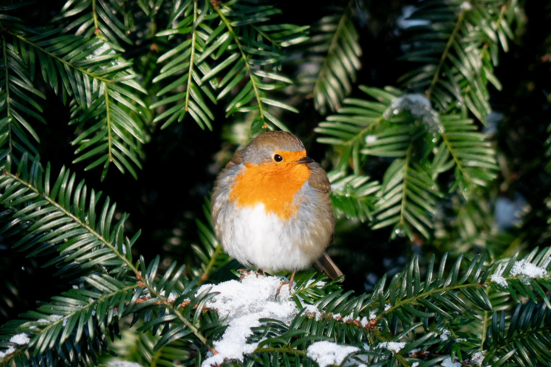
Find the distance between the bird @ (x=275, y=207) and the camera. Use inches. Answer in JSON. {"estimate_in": 12.5}
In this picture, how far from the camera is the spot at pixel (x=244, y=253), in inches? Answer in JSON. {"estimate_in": 12.5}
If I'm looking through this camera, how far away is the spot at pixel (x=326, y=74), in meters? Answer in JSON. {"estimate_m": 0.315}
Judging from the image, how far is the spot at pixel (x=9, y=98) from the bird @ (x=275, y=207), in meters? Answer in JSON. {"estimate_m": 0.154}
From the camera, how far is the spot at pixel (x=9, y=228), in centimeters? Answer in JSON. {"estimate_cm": 21.6}
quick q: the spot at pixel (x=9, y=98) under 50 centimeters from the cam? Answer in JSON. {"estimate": true}
